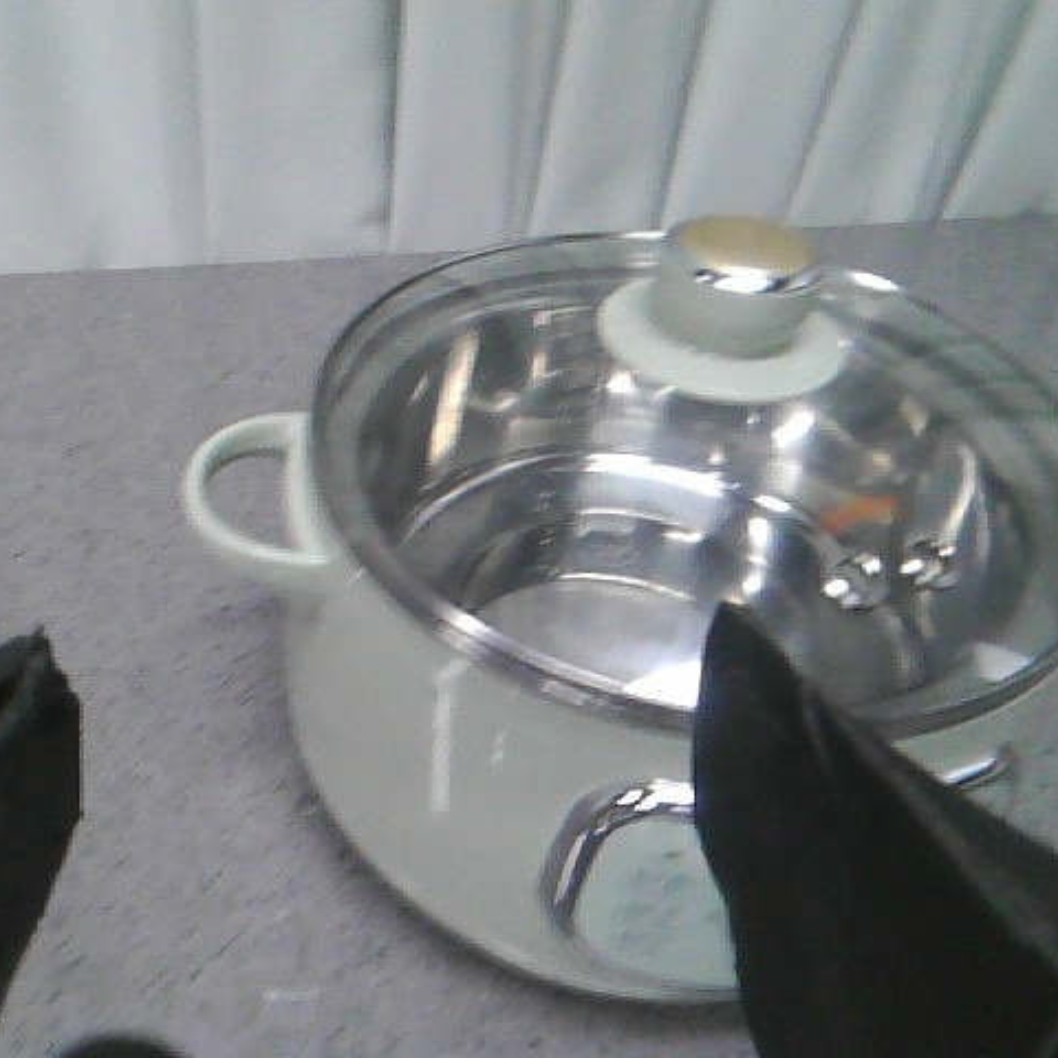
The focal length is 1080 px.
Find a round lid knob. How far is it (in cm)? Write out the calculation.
Position in the image: (735, 285)
Edge pixels: (659, 267), (811, 301)
Span in pixels = √((811 − 659)² + (301 − 267)²) = 156 px
Actual span ≈ 4.1 cm
Depth = focal length × actual span / span in pixels = 1080 × 4.1 / 156 = 28.4 cm
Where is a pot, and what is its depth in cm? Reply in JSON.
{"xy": [474, 413], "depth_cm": 40.8}
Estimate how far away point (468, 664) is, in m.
0.26
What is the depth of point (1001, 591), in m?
0.31
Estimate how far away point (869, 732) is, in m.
0.09
